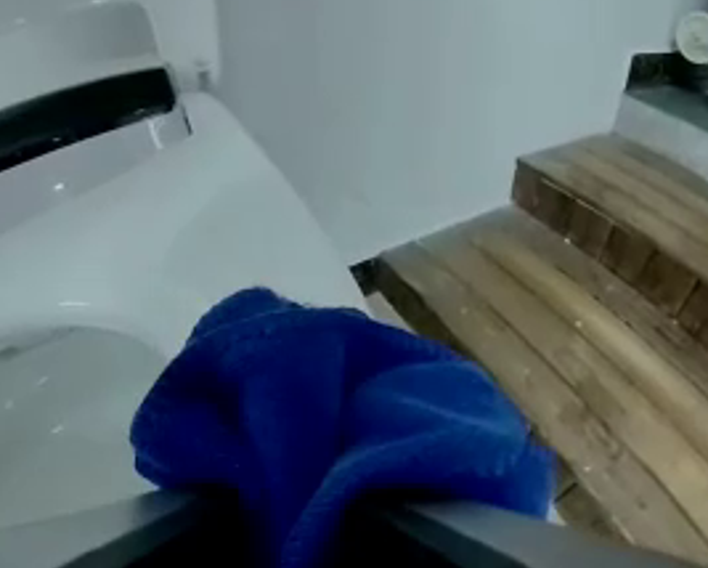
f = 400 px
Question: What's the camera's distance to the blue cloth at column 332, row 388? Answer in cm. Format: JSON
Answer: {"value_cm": 10.3}

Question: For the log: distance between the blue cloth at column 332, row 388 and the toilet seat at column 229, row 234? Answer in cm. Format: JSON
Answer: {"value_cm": 12.7}

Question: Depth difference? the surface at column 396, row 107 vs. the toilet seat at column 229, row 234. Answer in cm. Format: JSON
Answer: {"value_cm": 40.1}

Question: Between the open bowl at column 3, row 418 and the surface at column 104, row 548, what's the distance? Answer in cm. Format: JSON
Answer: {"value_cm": 34.1}

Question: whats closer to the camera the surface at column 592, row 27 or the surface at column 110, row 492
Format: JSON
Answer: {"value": "surface at column 110, row 492"}

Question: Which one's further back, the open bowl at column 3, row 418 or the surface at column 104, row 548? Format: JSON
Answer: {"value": "open bowl at column 3, row 418"}

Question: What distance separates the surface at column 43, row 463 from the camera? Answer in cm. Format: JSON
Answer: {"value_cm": 27.5}

